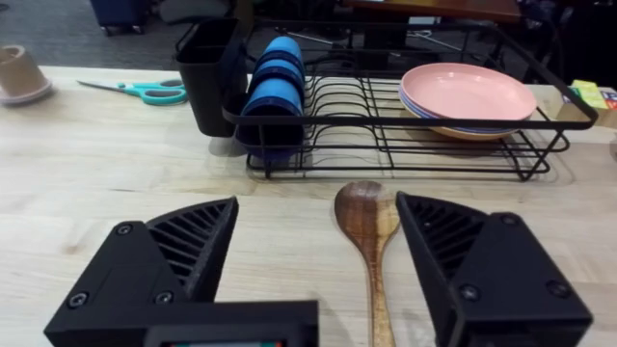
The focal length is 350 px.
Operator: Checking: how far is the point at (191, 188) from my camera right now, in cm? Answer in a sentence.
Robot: Along the camera's viewing axis, the point at (191, 188) is 41.5 cm out.
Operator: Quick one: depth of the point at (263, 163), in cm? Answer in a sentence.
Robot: Measured from the camera, the point at (263, 163) is 42.1 cm away.
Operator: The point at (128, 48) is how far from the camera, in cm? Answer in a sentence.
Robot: Measured from the camera, the point at (128, 48) is 297.8 cm away.
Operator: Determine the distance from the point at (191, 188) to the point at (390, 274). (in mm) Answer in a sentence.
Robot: The point at (191, 188) and the point at (390, 274) are 244 mm apart.
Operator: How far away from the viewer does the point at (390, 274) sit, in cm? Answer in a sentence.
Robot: The camera sees the point at (390, 274) at a depth of 33.0 cm.
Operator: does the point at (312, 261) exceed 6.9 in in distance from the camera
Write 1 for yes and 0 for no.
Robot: 1
